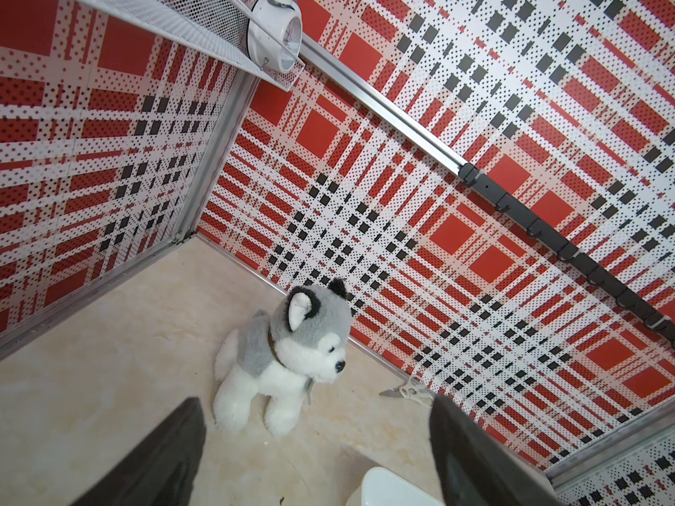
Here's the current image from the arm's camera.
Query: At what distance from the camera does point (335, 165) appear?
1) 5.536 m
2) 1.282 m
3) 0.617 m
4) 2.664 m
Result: 3)
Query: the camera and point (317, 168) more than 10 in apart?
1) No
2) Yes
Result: 2)
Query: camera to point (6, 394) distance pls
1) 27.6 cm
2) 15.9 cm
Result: 1)
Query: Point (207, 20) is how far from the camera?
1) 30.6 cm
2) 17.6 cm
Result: 1)
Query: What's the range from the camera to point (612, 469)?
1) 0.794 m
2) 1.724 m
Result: 1)
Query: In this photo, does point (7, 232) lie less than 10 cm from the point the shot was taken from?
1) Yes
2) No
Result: 2)
